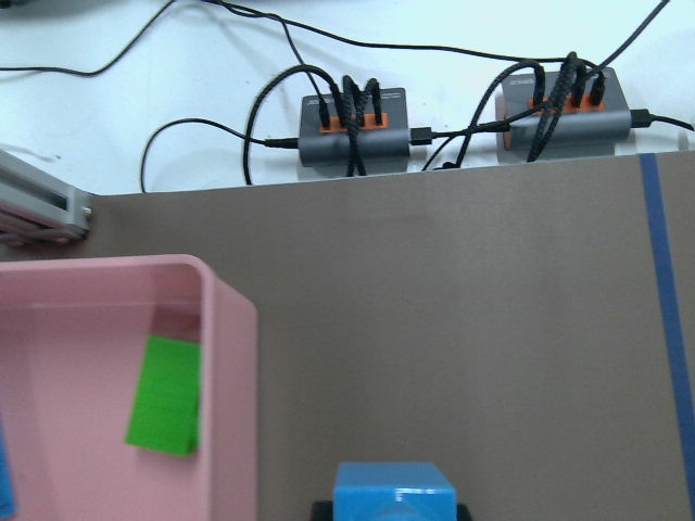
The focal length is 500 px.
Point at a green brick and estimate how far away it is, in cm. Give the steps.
Pixel: (163, 426)
Edge pixels: (159, 449), (181, 341)
Span in pixels = √((181 - 159)² + (449 - 341)²) = 110 px
Actual span ≈ 6.2 cm
Depth = focal length · actual span / span in pixels = 500 · 6.2 / 110 = 28.2 cm
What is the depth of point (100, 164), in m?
0.48
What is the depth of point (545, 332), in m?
0.30
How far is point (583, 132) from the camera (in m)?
0.40
